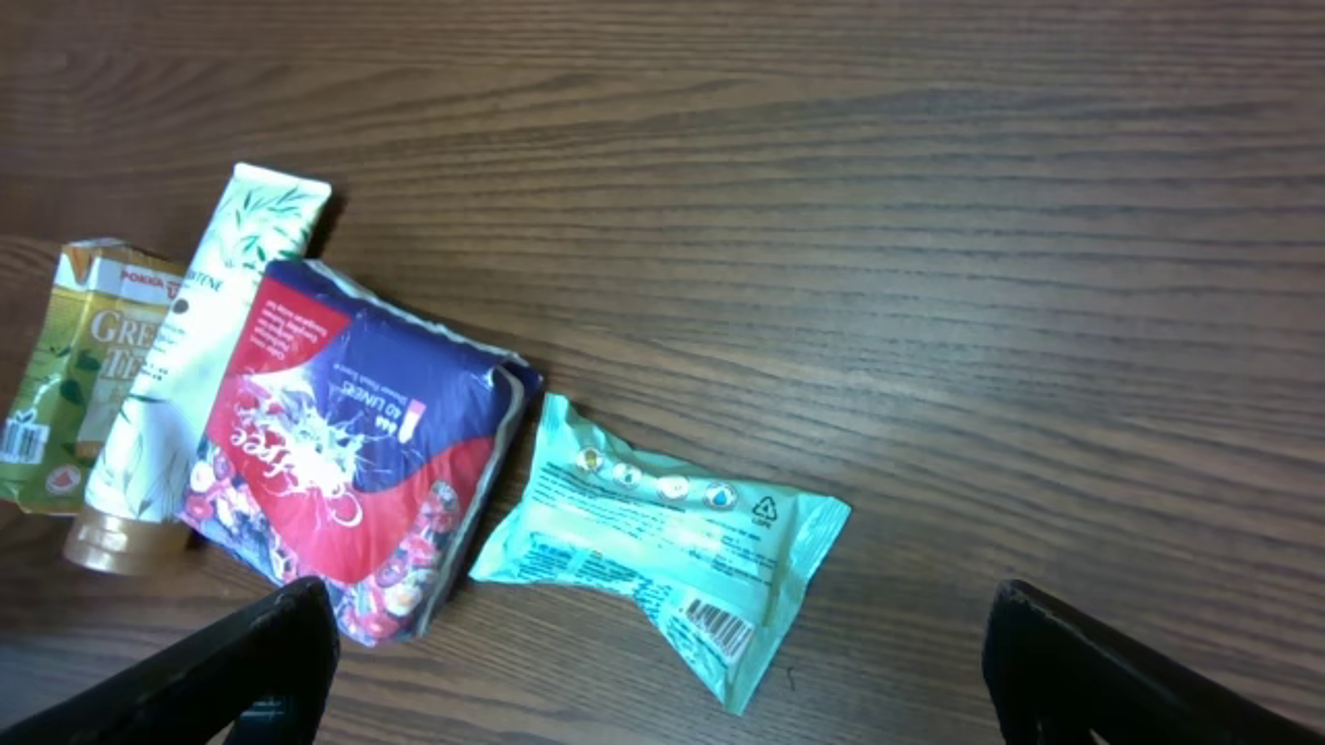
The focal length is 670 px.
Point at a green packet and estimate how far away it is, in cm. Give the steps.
Location: (636, 526)
Endpoints: (533, 475), (796, 611)
Span in the image = √((796 − 533)² + (611 − 475)²) = 296 px
Physical span ≈ 11.3 cm
Distance from the camera = focal length × physical span ÷ span in the image = 670 × 11.3 ÷ 296 = 25.6 cm
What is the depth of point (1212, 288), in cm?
23.6
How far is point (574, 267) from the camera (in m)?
0.309
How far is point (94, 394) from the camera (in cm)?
32.8
